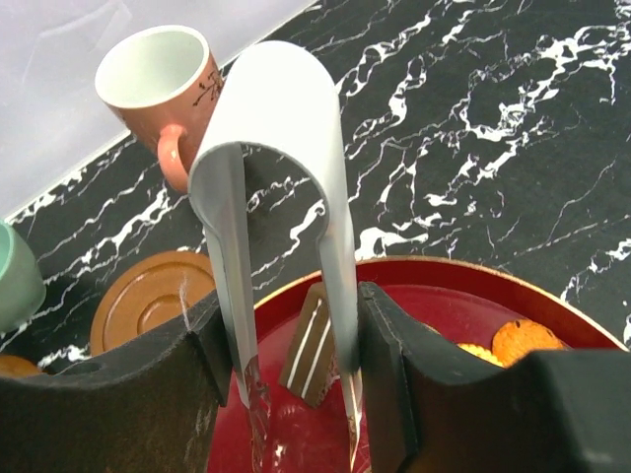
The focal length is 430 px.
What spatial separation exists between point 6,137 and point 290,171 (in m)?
0.273

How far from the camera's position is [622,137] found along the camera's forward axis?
0.325m

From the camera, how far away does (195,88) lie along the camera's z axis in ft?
0.926

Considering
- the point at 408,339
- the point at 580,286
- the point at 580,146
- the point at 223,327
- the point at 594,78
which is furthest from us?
the point at 594,78

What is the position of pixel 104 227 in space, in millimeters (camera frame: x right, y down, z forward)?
(-181, -8, 365)

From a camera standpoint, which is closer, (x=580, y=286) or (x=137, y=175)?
(x=580, y=286)

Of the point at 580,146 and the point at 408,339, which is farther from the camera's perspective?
the point at 580,146

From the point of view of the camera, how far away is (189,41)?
311 millimetres

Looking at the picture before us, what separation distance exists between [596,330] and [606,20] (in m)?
0.314

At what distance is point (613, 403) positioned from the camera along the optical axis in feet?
0.102

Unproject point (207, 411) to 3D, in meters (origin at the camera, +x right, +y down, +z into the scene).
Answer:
(-0.025, 0.041, 0.100)

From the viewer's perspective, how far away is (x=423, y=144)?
352mm

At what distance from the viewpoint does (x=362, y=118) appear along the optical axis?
0.377m

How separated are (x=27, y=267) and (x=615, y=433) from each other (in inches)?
14.05

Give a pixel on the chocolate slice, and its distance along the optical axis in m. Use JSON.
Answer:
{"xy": [310, 348], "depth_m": 0.256}

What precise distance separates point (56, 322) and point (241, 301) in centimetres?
27.9

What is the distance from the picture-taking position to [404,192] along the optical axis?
1.090ft

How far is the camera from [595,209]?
300 mm
